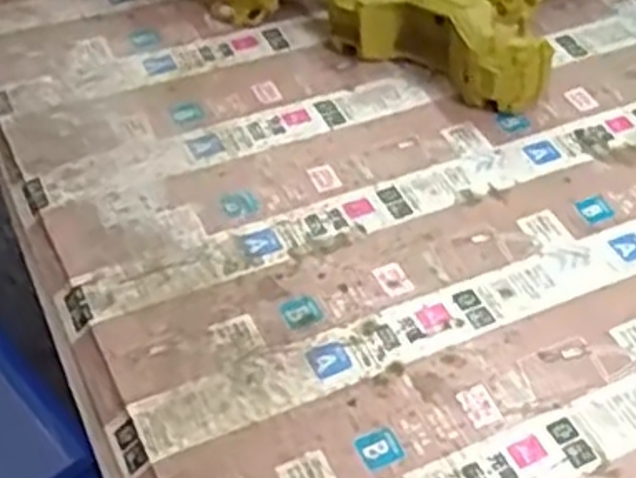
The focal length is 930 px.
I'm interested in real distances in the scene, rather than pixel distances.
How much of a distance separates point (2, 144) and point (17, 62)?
83mm

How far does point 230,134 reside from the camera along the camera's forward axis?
24.53 inches

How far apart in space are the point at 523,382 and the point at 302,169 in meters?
0.208

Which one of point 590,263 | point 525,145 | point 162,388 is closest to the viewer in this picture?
point 162,388

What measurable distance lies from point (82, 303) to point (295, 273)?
116 mm

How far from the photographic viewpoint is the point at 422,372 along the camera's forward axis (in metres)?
0.474

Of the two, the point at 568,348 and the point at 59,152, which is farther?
the point at 59,152

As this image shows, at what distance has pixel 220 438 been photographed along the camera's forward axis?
0.452 meters

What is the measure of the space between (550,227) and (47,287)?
11.44 inches

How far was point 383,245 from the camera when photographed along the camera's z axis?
1.785 feet

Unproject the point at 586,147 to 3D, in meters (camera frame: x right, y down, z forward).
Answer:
(0.175, -0.060, 0.599)

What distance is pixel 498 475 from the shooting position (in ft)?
1.396

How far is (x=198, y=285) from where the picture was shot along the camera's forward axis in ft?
1.738

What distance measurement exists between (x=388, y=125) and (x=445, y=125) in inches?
1.47

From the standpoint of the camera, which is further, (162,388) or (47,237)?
(47,237)

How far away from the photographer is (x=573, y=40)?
692mm

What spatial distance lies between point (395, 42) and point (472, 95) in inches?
3.10

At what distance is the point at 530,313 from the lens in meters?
0.498

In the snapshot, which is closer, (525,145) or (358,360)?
(358,360)

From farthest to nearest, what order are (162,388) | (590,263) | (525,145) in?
(525,145) → (590,263) → (162,388)

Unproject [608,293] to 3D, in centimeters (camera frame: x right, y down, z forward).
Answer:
(16.1, 3.0, 50.5)

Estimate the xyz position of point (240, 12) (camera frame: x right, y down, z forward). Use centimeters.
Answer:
(-5.5, -16.6, 72.2)

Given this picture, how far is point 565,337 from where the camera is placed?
483mm
